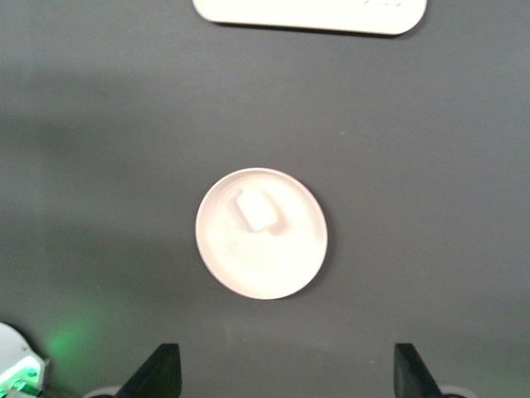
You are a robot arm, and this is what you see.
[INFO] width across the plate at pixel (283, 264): 19.8 centimeters
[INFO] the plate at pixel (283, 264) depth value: 55.4 centimeters
